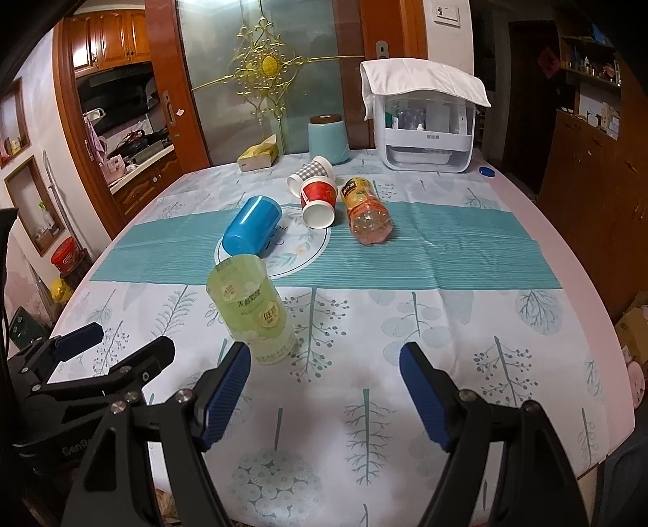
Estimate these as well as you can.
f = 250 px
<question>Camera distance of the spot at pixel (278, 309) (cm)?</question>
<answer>The spot at pixel (278, 309) appears at a camera distance of 22 centimeters.</answer>
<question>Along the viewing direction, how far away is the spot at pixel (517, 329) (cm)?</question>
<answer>As far as I can tell, the spot at pixel (517, 329) is 24 centimeters from the camera.</answer>
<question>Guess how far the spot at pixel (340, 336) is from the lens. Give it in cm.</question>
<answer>From the viewpoint of this photo, the spot at pixel (340, 336) is 27 centimeters away.</answer>
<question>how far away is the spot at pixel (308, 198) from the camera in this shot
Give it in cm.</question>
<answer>The estimated depth of the spot at pixel (308, 198) from the camera is 39 centimeters.</answer>
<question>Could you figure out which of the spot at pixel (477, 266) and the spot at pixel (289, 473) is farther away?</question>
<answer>Between the spot at pixel (477, 266) and the spot at pixel (289, 473), the object deeper in the scene is the spot at pixel (477, 266).</answer>
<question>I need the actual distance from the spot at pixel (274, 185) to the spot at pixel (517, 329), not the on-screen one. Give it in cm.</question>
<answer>The estimated distance from the spot at pixel (517, 329) to the spot at pixel (274, 185) is 58 centimeters.</answer>
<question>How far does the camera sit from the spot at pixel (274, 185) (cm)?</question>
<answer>The photo places the spot at pixel (274, 185) at a depth of 58 centimeters.</answer>
